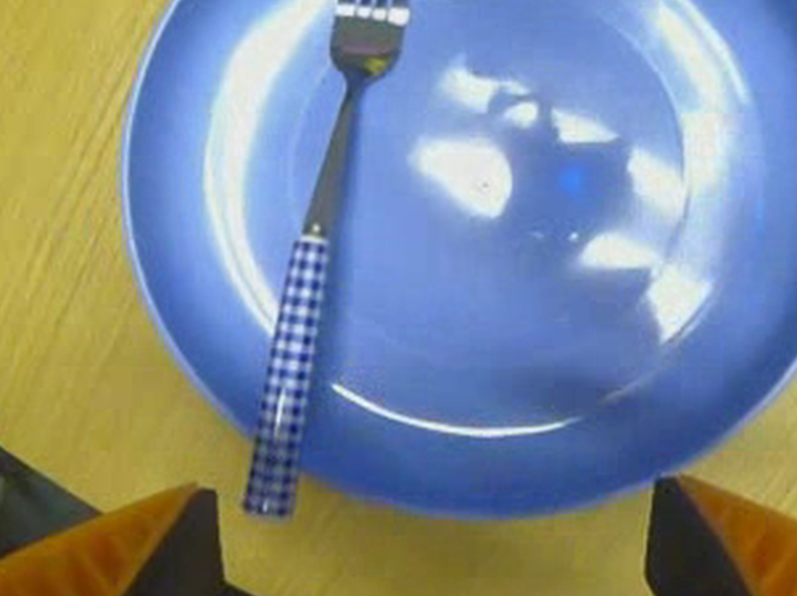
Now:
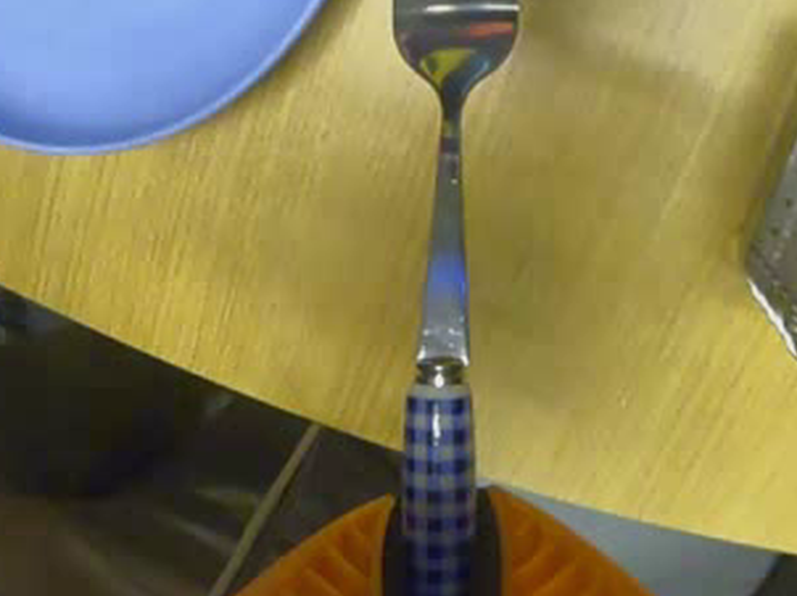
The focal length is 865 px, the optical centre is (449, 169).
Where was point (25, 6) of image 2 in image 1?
[356, 311]
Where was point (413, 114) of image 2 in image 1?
[786, 478]
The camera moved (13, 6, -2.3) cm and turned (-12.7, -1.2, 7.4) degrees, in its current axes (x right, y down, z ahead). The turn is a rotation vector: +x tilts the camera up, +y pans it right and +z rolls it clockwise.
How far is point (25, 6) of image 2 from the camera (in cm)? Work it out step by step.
Same point in image 1: (356, 311)
Lens distortion: too large to triangulate
Depth: about 27.3 cm
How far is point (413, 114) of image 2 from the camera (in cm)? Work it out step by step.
Same point in image 1: (786, 478)
Lens distortion: too large to triangulate
Depth: about 27.3 cm
